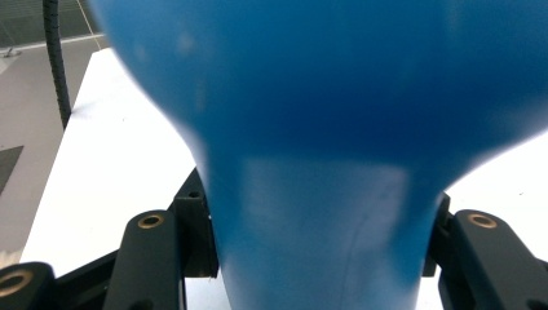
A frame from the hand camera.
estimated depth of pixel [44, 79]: 1.963 m.
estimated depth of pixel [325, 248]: 0.062 m.
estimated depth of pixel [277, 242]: 0.064 m.
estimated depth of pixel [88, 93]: 0.357 m.
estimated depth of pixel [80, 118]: 0.309 m.
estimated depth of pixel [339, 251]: 0.062 m.
